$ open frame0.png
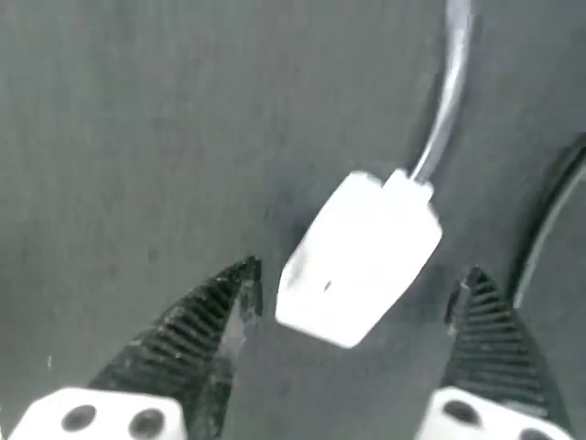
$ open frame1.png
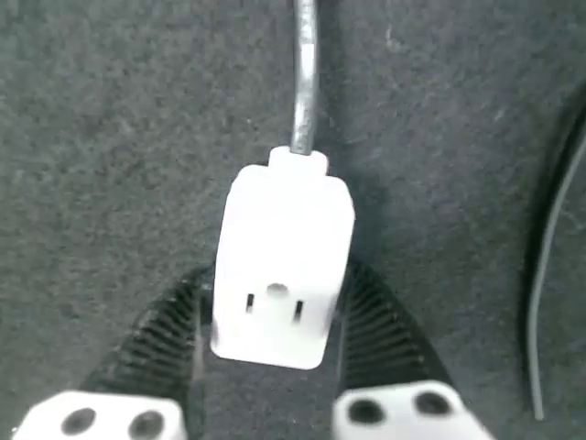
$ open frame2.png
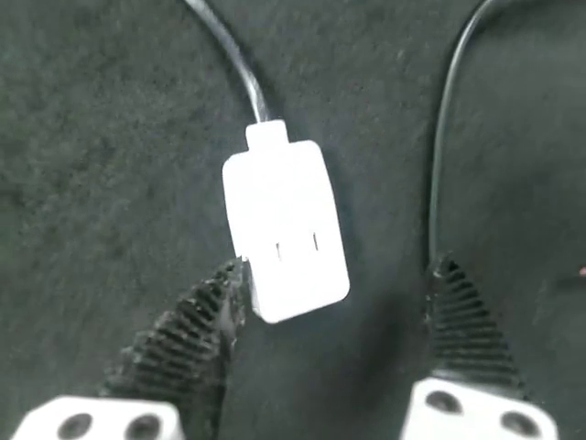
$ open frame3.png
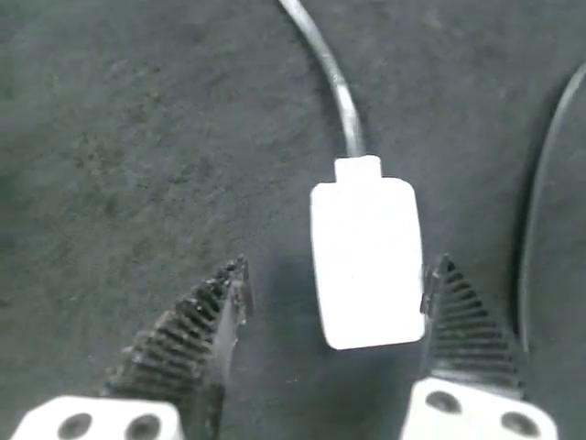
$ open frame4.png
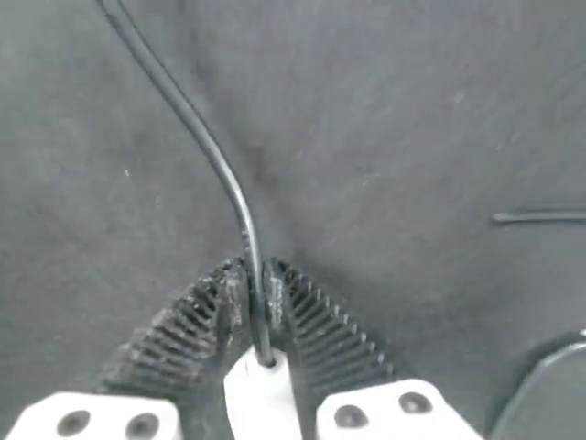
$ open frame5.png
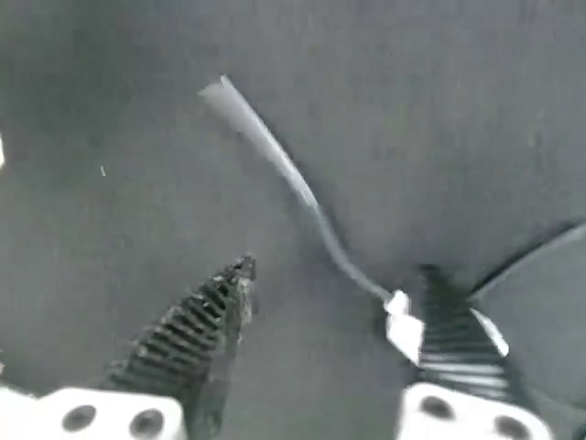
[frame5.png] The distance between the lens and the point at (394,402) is 25 cm.
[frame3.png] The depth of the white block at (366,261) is 12 cm.
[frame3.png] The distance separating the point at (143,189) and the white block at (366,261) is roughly 7 cm.
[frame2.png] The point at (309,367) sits 16 cm from the camera.
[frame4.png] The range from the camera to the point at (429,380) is 17 cm.
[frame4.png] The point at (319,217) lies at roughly 16 cm from the camera.
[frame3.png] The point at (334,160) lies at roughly 14 cm from the camera.
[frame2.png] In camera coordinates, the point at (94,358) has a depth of 15 cm.
